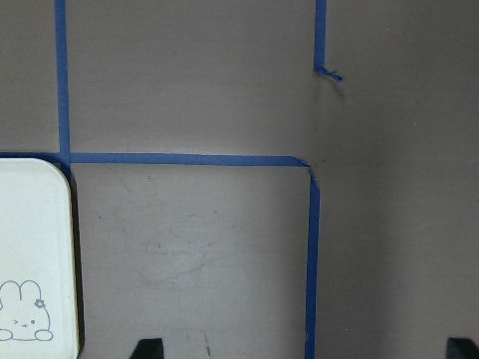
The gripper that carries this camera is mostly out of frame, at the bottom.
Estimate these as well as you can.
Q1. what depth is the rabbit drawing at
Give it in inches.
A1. roughly 18.1 in

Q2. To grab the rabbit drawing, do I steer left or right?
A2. left

